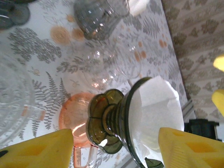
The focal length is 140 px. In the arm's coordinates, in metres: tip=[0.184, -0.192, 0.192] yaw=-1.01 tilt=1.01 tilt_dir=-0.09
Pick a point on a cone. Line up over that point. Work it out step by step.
Cone: at (154, 108)
Spot straight below the gripper: (38, 128)
Gap right in the image ~ 0.065 m
Gap up in the image ~ 0.023 m
Image right, in the arm's axes = (cos(yaw), sin(yaw)) = (cos(-1.01), sin(-1.01)) = (0.532, -0.847)
Image up, in the arm's axes = (-sin(yaw), cos(yaw)) = (0.847, 0.532)
Move = gap right * image right + gap up * image up = 0.065 * (0.532, -0.847) + 0.023 * (0.847, 0.532) = (0.054, -0.043) m
Goal = tip + move = (0.184, -0.192) + (0.054, -0.043) = (0.238, -0.235) m
Distance to move = sqrt(0.054**2 + (-0.043)**2) = 0.069 m
Already lined up (within 0.02 m)? 0.069 >= 0.02, so no
